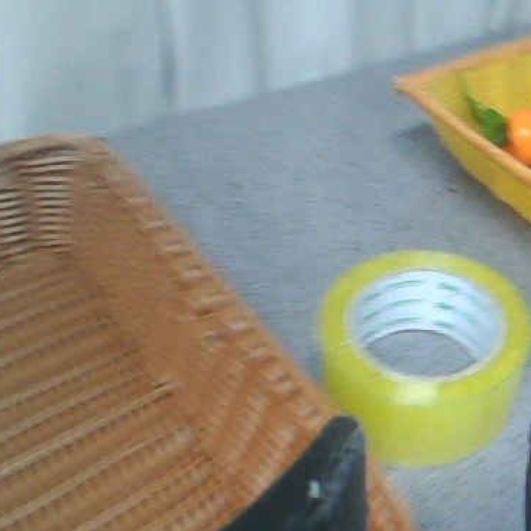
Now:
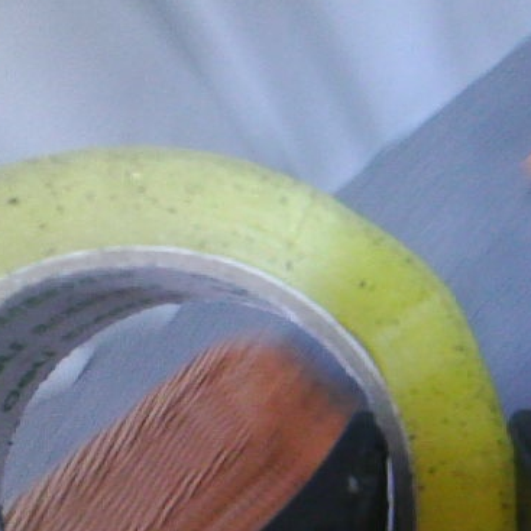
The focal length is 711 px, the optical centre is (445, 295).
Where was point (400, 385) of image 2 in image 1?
moved
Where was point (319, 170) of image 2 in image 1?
[200, 72]
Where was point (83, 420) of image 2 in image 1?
out of view
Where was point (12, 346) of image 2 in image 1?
out of view
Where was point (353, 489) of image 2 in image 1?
on the gripper
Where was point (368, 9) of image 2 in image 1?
out of view
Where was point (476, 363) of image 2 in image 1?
moved
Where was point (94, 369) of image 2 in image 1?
out of view
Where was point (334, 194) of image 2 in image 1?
[210, 107]
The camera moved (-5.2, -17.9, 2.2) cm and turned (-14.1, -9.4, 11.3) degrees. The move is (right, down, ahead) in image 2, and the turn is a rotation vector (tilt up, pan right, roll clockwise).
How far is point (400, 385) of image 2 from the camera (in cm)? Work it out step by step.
In image 1: it moved, so can't triangulate
Depth ≈ 10.0 cm
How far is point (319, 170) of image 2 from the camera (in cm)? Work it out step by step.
In image 1: (200, 72)
Lens distortion: small
Without the rotation = (200, 72) rotated by (14.1, 9.4, -11.3) degrees = (248, -76)
Parallax in y = -76 - 170 = -246 px
Pixels from centre = -76 - 295 = -371 px
Depth = (focal length × move down - pixels from centre × move ahead) / parallax = (711 × (-17.9) - (-371) × 2.2) / (-246) = (-12726.9 - (-816.2)) / (-246) = -11910.7 / (-246) = 48.4 cm
